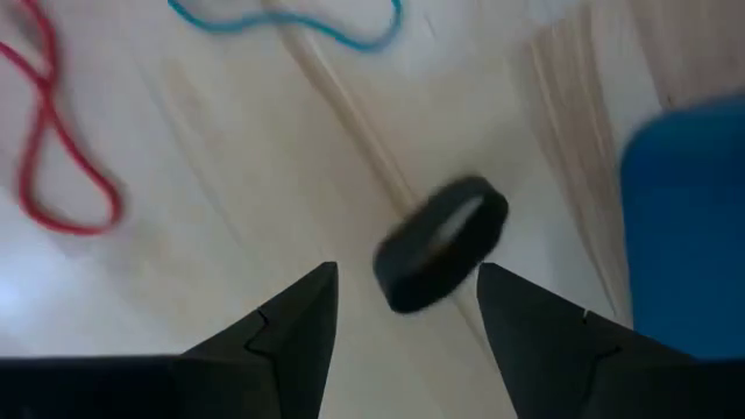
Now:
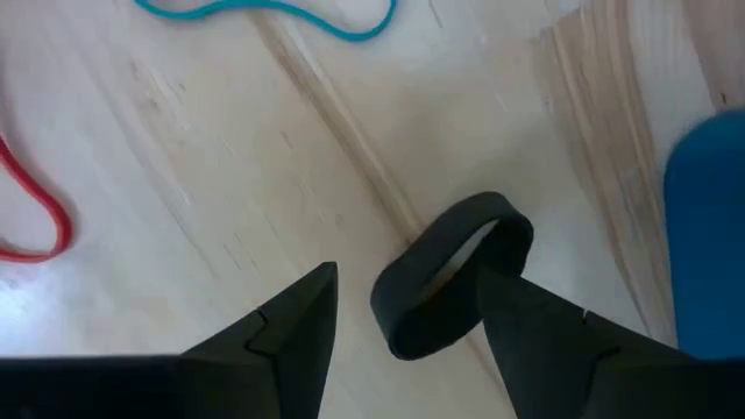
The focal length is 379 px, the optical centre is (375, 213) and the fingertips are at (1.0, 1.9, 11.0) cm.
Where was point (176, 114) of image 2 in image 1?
[215, 112]
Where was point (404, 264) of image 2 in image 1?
[401, 235]
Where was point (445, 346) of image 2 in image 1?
[436, 301]
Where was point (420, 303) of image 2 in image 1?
[415, 267]
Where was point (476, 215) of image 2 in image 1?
[463, 195]
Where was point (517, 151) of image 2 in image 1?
[497, 140]
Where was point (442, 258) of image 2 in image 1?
[433, 229]
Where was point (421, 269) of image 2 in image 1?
[416, 241]
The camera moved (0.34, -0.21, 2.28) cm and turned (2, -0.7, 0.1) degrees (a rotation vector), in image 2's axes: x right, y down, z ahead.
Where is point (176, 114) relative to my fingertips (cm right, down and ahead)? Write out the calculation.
In image 1: (215, 112)
Lens distortion: small
Without the rotation = (215, 112) rotated by (-2, 0.7, -0.1) degrees = (222, 127)
Disparity in x = 222 - 176 = 46 px
Pixels from centre = 222 - 375 = -153 px
Depth = (focal length * move right - pixels from centre * move ahead) / disparity = (379 * 0.34 - (-153) * 2.28) / 46 = (128.86 - (-348.84)) / 46 = 477.7 / 46 = 10.4 cm
Right of the camera = (x - centre x) * depth / focal length = (176 - 375) * 10.4 / 379 = -5.5 cm
Down from the camera = (y - centre y) * depth / focal length = (114 - 213) * 10.4 / 379 = -2.7 cm
Offset = (right, down, depth) - fingertips = (-5.5, -2.7, 10.4) - (1.0, 1.9, 11.0) = (-6.5, -4.6, -0.6) cm
Between the fingers? no
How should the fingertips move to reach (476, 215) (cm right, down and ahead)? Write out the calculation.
In image 1: (463, 195)
Lens distortion: small
Without the rotation = (463, 195) rotated by (-2, 0.7, -0.1) degrees = (468, 208)
Disparity in x = 468 - 476 = -8 px, too small to triangulate
Estimated depth ≈ 10.8 cm
Right of the camera = (x - centre x) * depth / focal length = (476 - 375) * 10.8 / 379 = 2.9 cm
Down from the camera = (y - centre y) * depth / focal length = (215 - 213) * 10.8 / 379 = 0.1 cm
Offset = (right, down, depth) - fingertips = (2.9, 0.1, 10.8) - (1.0, 1.9, 11.0) = (1.9, -1.8, -0.2) cm
Between the fingers? maybe
